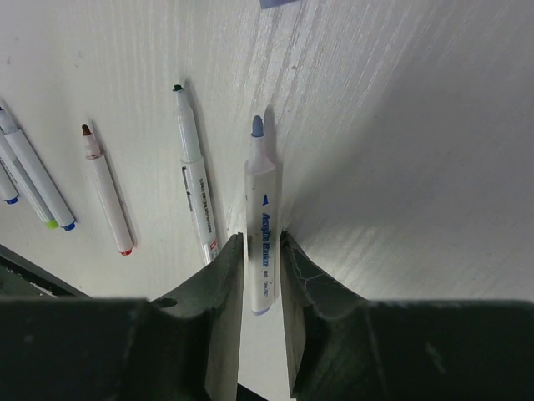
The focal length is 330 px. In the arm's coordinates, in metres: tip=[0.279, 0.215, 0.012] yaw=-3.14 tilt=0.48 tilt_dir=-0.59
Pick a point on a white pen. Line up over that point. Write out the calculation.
White pen: at (193, 170)
Where the gripper would land: (262, 238)
Offset right in the picture ≈ -0.030 m
Offset up in the picture ≈ 0.030 m
Picture right, in the arm's axes = (cos(yaw), sin(yaw)) = (cos(-3.14), sin(-3.14)) = (-1.000, -0.002)
Picture up, in the arm's axes = (-sin(yaw), cos(yaw)) = (0.002, -1.000)
Move = offset right × picture right + offset up × picture up = -0.030 × (-1.000, -0.002) + 0.030 × (0.002, -1.000) = (0.030, -0.030) m
Goal = tip + move = (0.279, 0.215) + (0.030, -0.030) = (0.309, 0.185) m
Distance to move = √(0.030² + (-0.030)²) = 0.042 m
Lined up before the move (within 0.02 m)? 0.042 ≥ 0.02, so no
